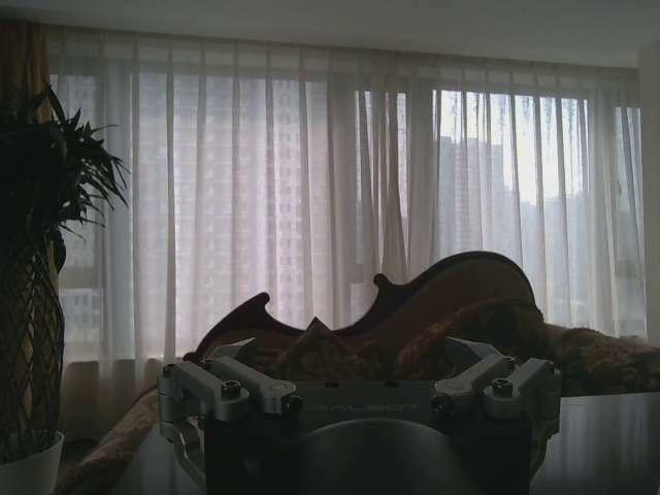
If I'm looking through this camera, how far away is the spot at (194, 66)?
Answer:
7.8 feet
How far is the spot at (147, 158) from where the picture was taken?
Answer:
7.7 feet
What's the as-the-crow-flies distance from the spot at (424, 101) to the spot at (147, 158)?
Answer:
5.8 feet
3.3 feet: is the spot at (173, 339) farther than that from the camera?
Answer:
Yes
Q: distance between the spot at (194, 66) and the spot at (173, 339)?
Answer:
5.3 feet
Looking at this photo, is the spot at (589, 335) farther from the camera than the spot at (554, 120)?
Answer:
No
